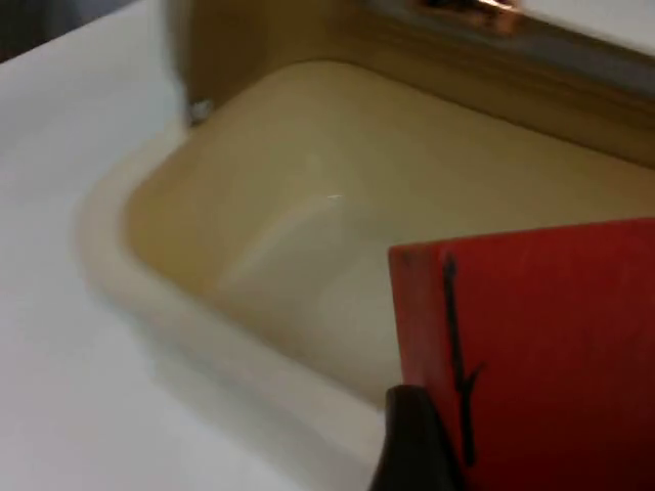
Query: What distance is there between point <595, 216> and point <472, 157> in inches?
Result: 3.5
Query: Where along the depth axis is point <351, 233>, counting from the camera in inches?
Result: 19.3
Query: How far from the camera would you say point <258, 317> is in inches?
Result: 17.3
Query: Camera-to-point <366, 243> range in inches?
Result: 19.1
